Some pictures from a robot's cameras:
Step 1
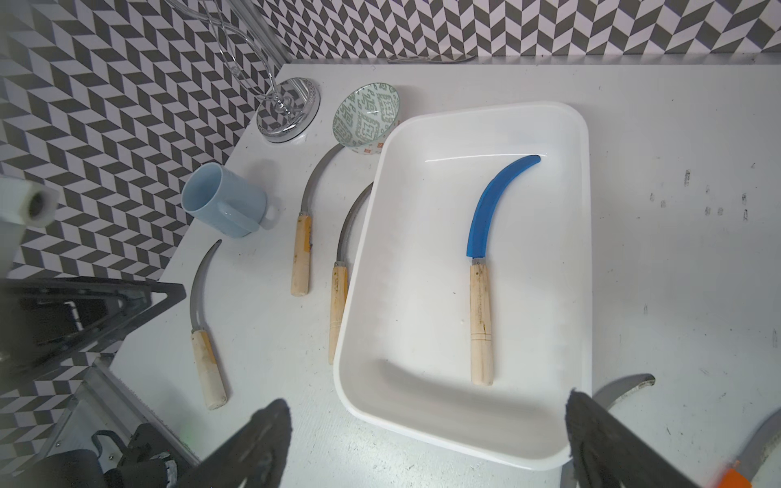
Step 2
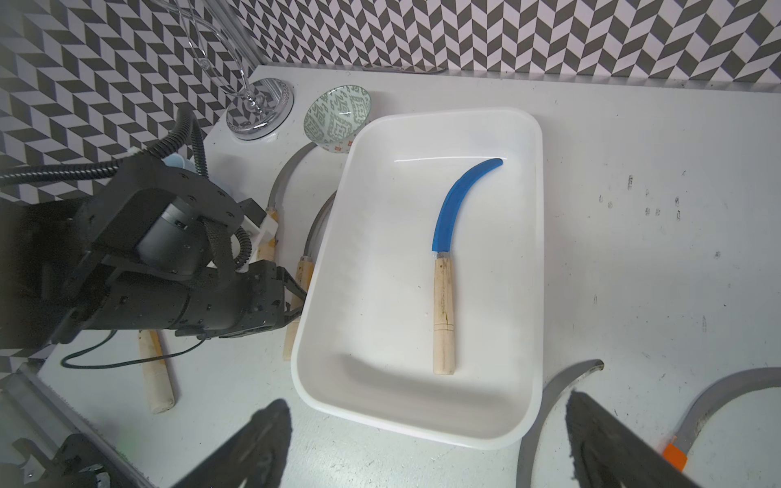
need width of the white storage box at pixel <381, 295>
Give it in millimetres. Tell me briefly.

Around 244 mm across.

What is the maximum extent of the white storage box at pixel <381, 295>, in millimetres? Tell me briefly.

Looks like 355 mm.

